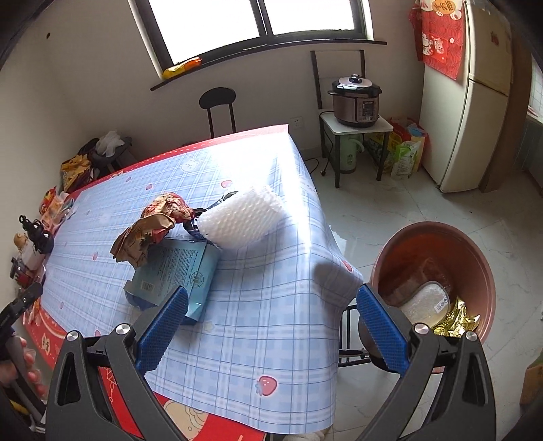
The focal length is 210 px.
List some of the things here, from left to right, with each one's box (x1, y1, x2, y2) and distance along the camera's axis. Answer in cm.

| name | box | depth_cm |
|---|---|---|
| crumpled brown paper bag | [110, 193, 194, 269] | 31.0 |
| blue cardboard box | [124, 238, 220, 325] | 30.2 |
| white bubble wrap | [198, 186, 284, 249] | 28.1 |
| black chair | [199, 87, 236, 138] | 99.9 |
| electric pressure cooker | [328, 74, 382, 128] | 86.2 |
| green kettle | [340, 134, 364, 174] | 123.1 |
| clear plastic container | [399, 281, 450, 328] | 28.3 |

